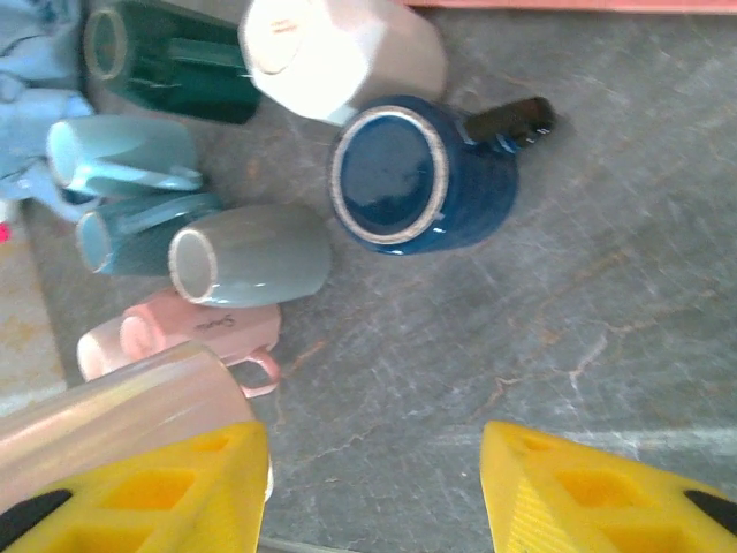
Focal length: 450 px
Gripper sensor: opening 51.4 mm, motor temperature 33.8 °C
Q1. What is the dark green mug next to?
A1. The dark green mug is next to a white faceted mug.

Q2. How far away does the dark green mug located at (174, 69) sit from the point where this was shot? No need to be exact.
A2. The distance from the camera to the dark green mug located at (174, 69) is 32 cm.

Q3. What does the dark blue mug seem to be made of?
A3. Glazed ceramic

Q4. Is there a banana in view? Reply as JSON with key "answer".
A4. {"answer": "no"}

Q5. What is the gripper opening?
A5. 51.4 mm

